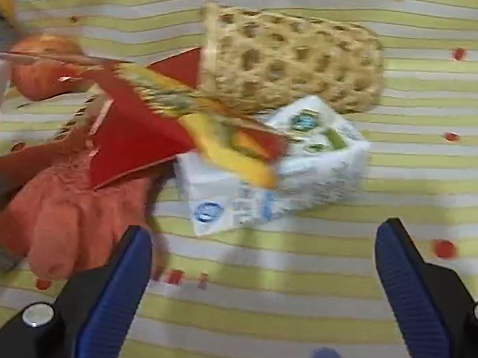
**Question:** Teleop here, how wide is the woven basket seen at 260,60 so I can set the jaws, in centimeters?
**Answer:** My estimate is 6.3cm.

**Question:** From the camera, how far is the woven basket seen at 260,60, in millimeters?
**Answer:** 274mm, roughly.

